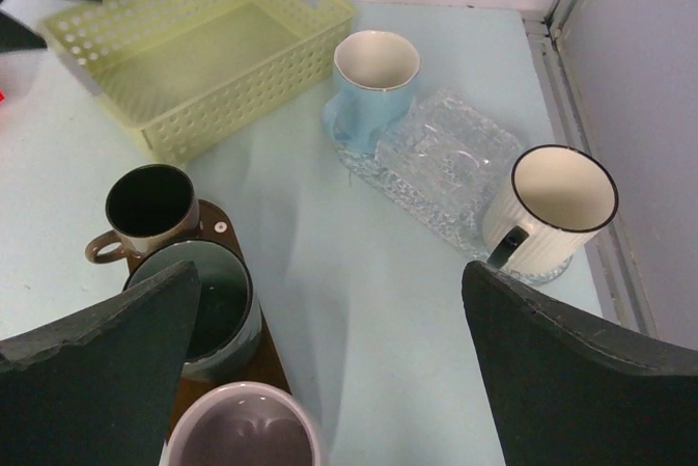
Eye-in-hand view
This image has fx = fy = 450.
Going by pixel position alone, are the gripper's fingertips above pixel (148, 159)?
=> No
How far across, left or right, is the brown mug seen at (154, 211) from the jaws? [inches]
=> Left: 6 inches
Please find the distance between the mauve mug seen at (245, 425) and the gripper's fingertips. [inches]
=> 9 inches
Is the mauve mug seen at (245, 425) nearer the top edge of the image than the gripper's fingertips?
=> No
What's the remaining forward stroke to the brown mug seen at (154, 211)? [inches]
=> 6 inches
